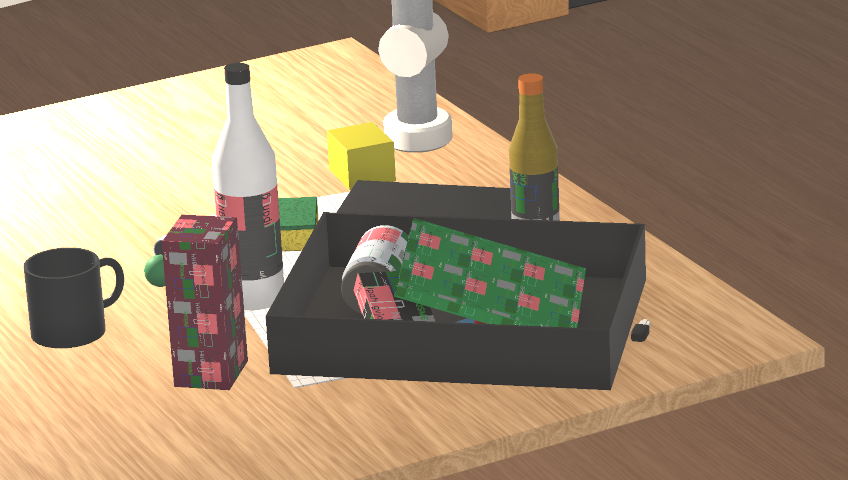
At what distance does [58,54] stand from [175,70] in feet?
0.97

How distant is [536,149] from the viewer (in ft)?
13.04

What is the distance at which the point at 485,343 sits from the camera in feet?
12.13

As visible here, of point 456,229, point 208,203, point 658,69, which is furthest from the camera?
point 658,69

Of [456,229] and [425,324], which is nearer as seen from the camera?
[425,324]

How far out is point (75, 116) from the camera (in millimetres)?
4549

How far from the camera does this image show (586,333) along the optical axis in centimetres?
366.7

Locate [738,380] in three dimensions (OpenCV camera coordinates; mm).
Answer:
(362, 162, 3730)

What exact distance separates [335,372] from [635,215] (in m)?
2.46

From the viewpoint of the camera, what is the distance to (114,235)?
163.88 inches

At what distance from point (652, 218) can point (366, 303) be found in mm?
2410

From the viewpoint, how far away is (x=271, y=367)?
3.77 m

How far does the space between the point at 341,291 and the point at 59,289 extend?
0.34 meters

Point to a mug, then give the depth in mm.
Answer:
(68, 296), 3837 mm

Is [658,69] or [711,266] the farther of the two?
[658,69]

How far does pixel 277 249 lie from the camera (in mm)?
3921

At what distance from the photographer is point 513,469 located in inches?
206.56

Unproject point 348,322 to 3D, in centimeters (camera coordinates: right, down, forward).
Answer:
(-8.7, 9.5, 372.1)

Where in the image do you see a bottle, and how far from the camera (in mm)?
(249, 192), 3869 mm
